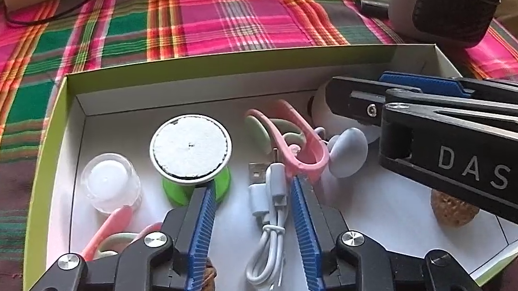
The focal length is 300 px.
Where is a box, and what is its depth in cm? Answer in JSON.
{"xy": [110, 109], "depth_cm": 15.9}
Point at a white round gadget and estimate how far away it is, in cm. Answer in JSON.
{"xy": [190, 148], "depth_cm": 11.6}
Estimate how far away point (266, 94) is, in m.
0.179
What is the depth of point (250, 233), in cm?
12.4
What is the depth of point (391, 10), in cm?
23.3
